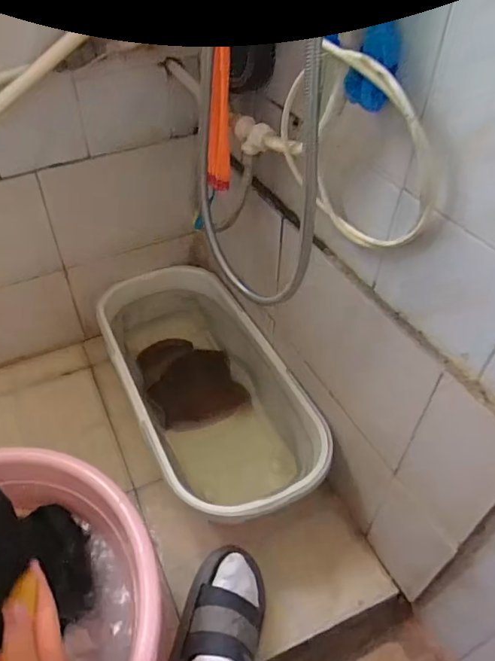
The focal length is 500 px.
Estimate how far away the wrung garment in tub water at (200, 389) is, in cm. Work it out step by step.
Edges: (144, 394), (230, 366)
Actual span ≈ 17.6 cm
Span in the image = √((230 − 144)² + (394 − 366)²) = 90 px
Depth = focal length × actual span / span in the image = 500 × 17.6 / 90 = 97.8 cm
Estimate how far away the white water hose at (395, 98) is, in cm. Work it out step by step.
Edges: (298, 75), (426, 229)
Actual span ≈ 19.6 cm
Span in the image = √((426 − 298)² + (229 − 75)²) = 200 px
Depth = focal length × actual span / span in the image = 500 × 19.6 / 200 = 49.0 cm
